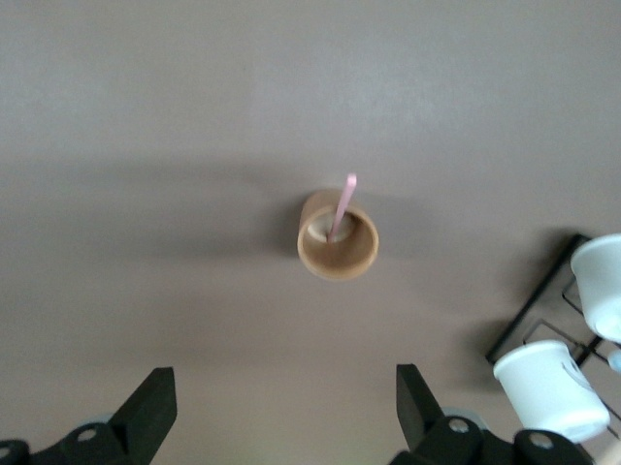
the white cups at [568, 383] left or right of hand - right
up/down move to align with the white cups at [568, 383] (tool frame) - down 13.2 cm
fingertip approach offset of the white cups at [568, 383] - 22.9 cm
